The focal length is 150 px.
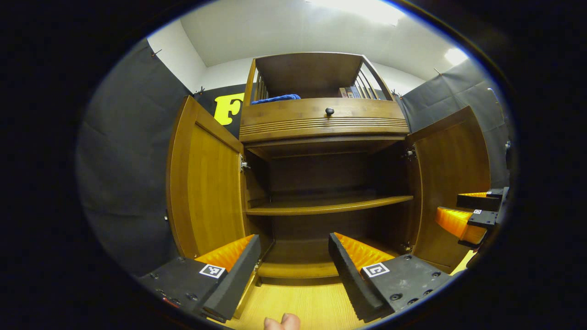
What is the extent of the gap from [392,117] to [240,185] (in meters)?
0.56

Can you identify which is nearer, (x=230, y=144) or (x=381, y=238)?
(x=230, y=144)

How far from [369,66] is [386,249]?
0.96 m

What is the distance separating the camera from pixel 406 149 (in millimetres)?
389

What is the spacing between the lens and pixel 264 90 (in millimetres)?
770

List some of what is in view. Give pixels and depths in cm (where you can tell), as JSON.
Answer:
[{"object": "small dark round knob", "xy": [329, 111], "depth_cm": 40.5}, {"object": "blue cloth", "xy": [277, 98], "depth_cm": 49.6}, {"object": "brown wooden double-door shoe cabinet", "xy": [321, 133], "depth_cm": 41.4}, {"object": "black cloth wall", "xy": [124, 151]}]

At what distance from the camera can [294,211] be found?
38.8cm

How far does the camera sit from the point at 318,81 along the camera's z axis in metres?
0.77

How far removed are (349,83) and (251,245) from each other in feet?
3.40

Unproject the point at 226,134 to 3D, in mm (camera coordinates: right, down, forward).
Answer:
(-153, -87, 306)

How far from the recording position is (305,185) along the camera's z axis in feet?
2.56

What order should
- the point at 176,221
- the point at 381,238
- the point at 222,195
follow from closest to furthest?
1. the point at 176,221
2. the point at 222,195
3. the point at 381,238

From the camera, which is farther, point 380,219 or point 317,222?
point 317,222

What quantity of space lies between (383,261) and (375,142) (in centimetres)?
49.3

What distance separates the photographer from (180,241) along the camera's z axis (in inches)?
4.73

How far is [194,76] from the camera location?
1.10m

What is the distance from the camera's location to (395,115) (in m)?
0.39

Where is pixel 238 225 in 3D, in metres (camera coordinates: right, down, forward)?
(-0.145, 0.176, 0.344)
